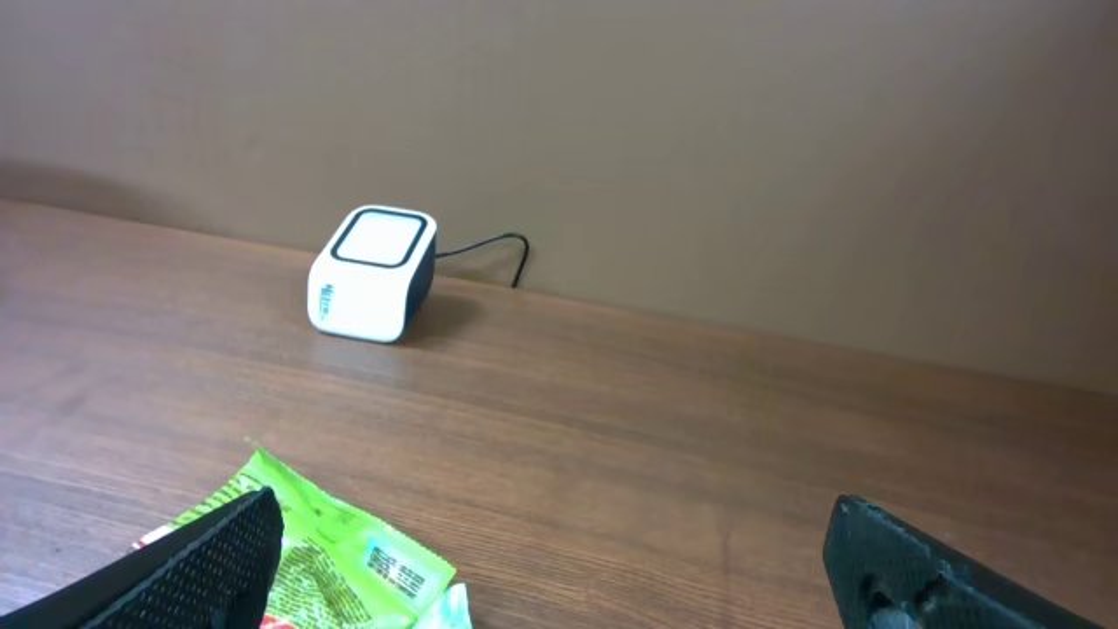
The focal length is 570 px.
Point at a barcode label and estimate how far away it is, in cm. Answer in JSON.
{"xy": [397, 573], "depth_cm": 26.3}
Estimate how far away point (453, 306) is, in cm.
58.1
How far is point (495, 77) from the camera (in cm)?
55.7
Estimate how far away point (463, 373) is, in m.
0.47
